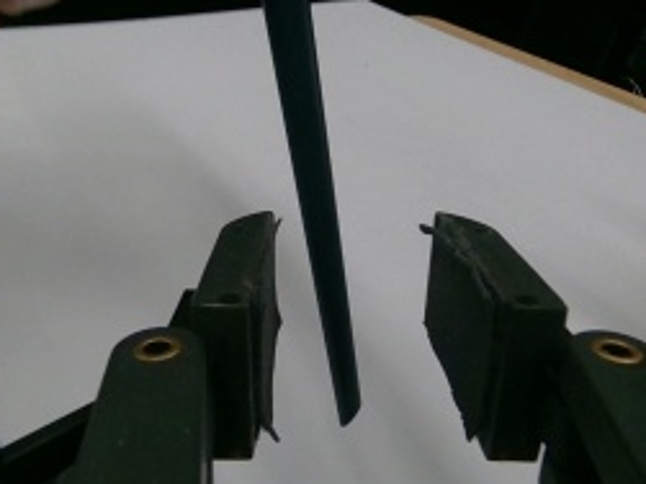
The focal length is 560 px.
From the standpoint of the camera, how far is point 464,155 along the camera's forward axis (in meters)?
0.322

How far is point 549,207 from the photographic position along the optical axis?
0.934 ft

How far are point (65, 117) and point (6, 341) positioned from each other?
17.0cm

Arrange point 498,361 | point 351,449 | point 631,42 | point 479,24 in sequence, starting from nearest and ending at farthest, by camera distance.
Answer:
point 498,361, point 351,449, point 479,24, point 631,42

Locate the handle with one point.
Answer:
(312,189)

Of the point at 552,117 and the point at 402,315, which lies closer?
the point at 402,315

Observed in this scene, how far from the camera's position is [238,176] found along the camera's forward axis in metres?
0.278

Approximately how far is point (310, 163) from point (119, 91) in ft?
0.991

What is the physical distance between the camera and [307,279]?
22.0 cm

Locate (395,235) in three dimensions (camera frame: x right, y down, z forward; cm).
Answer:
(3.2, -0.3, 24.9)

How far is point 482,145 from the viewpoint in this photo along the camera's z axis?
1.099 ft

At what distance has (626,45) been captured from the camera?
5.700 ft

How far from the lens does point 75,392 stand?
166 millimetres

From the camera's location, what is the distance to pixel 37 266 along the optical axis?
209 mm

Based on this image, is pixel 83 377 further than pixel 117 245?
No

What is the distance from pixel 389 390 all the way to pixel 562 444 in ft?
0.356

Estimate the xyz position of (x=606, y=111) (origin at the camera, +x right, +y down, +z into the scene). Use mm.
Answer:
(201, -92, 402)

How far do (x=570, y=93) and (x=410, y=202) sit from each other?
22.7 cm
